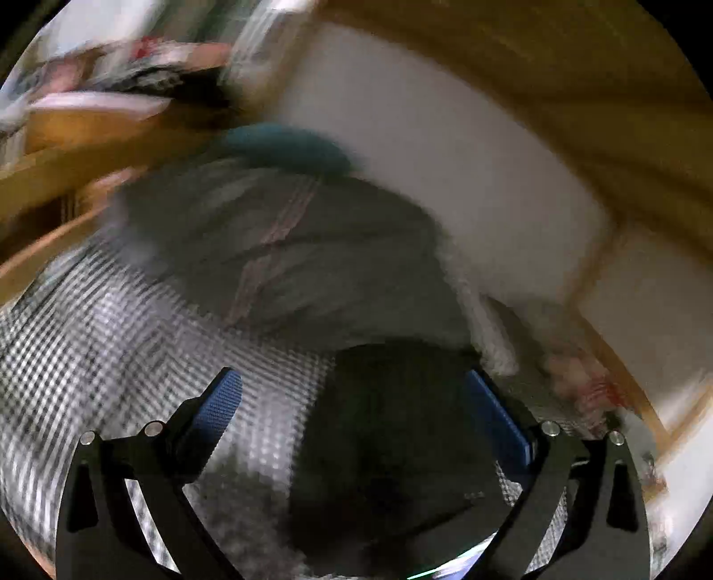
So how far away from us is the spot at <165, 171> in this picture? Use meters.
0.411 m
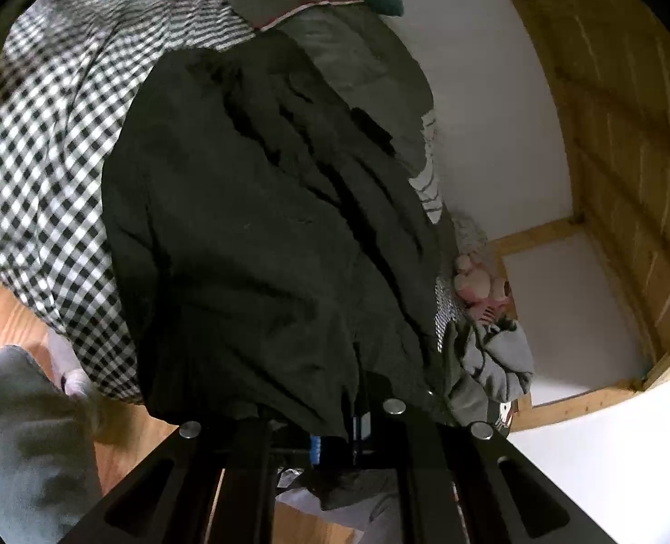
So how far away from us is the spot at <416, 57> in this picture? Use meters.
0.899 m
